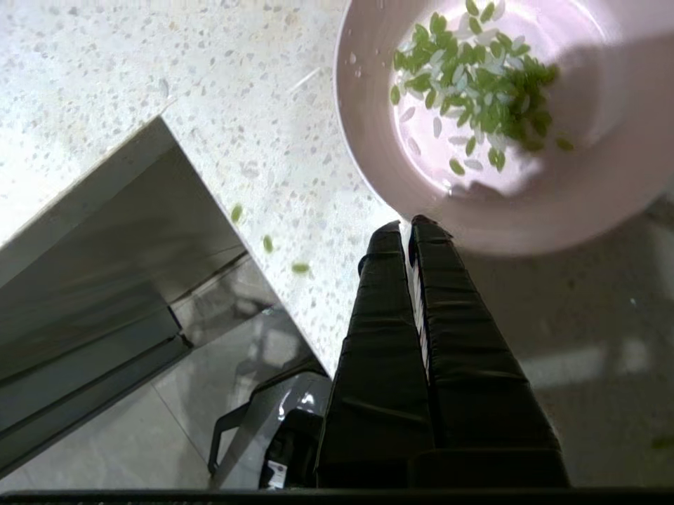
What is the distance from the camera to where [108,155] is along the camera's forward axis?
235 millimetres

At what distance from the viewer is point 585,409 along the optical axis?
0.609ft

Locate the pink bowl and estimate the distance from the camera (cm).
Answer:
(522,127), 17.4 cm

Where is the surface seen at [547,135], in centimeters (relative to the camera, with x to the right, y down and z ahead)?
(8.4, -4.7, 17.2)

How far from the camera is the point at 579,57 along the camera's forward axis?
164 mm

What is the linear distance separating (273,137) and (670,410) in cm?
20.9

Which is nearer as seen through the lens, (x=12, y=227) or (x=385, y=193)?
(x=385, y=193)

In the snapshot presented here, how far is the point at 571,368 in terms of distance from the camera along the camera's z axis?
0.185 meters

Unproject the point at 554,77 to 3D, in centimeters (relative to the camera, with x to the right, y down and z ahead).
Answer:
(8.5, -6.9, 16.8)

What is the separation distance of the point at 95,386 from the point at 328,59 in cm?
92.9

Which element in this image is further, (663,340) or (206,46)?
(206,46)

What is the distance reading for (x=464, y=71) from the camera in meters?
0.177

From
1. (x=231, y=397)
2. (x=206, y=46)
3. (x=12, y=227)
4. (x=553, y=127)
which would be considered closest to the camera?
(x=553, y=127)

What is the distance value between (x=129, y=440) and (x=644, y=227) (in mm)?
1382

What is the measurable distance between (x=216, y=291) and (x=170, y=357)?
18.9 cm

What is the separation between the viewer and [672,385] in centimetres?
17.4

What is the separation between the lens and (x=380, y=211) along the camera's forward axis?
19.8 centimetres

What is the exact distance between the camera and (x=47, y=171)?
9.68 inches
